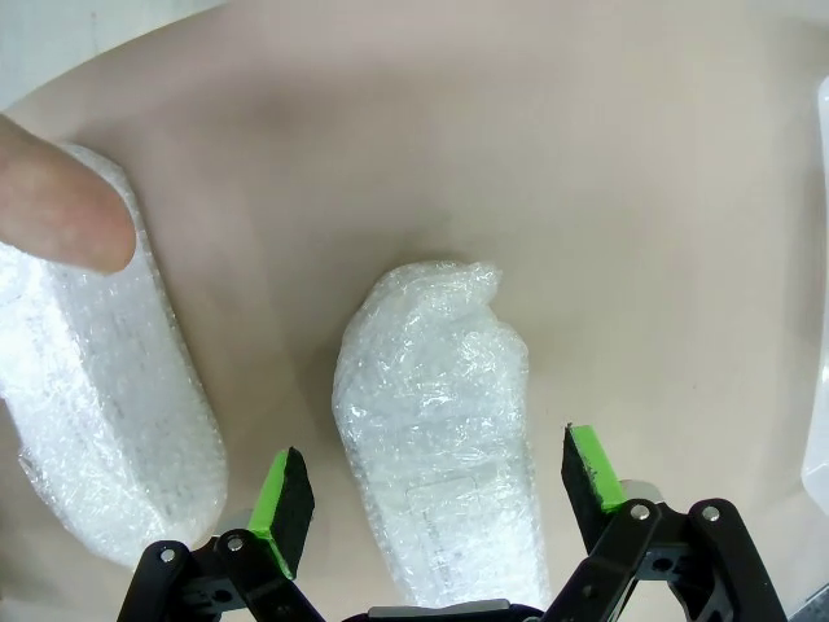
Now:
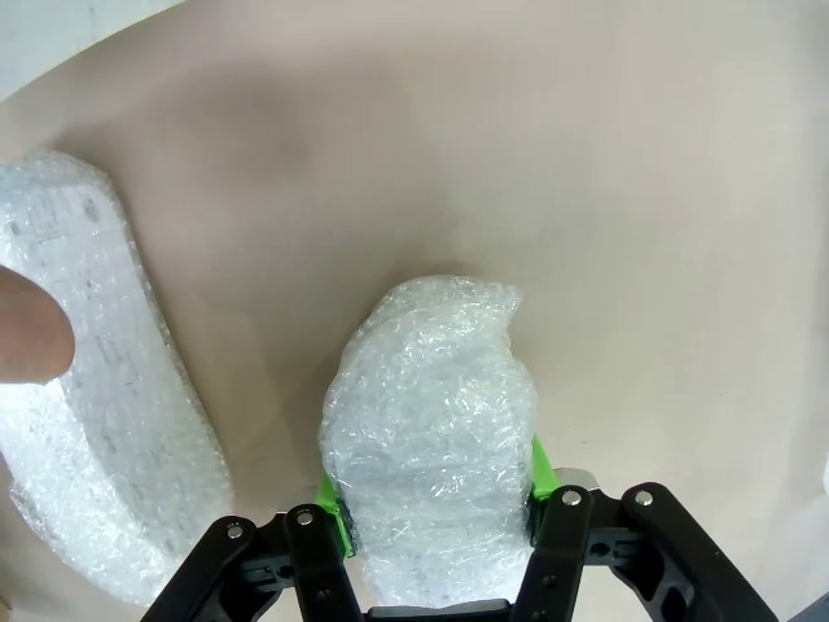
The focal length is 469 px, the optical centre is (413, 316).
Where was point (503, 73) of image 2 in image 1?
[485, 83]
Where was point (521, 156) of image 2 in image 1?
[501, 159]
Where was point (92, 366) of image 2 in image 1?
[106, 336]
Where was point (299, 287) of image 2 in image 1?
[297, 275]
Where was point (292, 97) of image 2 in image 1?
[294, 103]
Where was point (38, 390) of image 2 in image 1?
[56, 355]
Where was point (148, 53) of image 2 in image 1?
[163, 59]
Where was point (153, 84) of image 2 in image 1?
[167, 87]
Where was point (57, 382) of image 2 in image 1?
[76, 347]
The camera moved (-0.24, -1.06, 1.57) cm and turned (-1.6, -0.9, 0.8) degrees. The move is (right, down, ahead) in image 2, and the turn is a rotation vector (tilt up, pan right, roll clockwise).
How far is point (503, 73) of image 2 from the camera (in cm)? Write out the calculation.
Same point in image 1: (485, 83)
Lens distortion: too large to triangulate
Estimated depth ≈ 15.5 cm
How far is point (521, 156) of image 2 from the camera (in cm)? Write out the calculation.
Same point in image 1: (501, 159)
Lens distortion: too large to triangulate
Estimated depth ≈ 16.5 cm
